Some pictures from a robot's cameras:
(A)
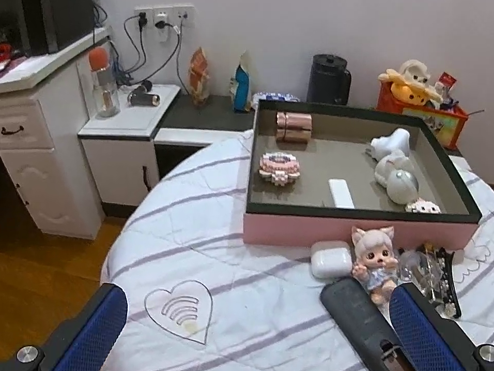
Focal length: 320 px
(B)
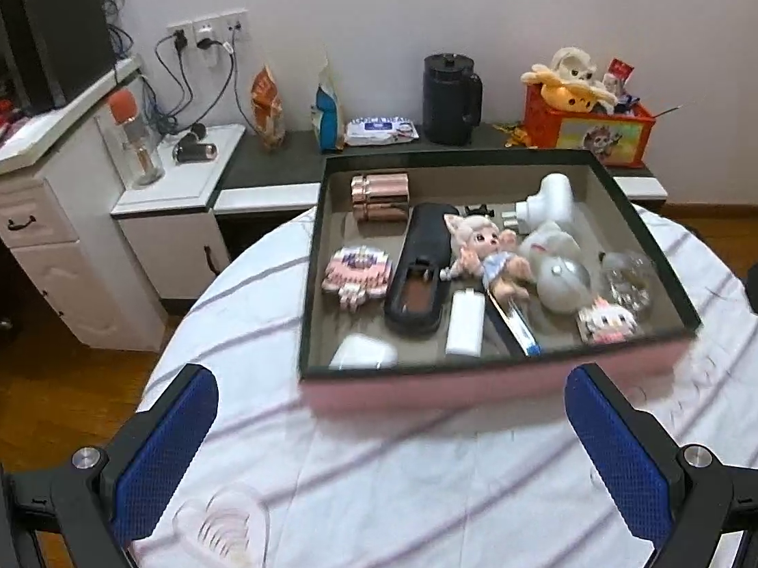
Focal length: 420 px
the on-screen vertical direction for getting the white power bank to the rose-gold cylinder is up
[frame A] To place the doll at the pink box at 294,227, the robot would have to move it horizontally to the left in the image.
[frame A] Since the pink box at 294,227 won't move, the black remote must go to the left in the image to meet it.
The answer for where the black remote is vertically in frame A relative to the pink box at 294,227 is down.
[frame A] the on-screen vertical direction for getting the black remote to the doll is up
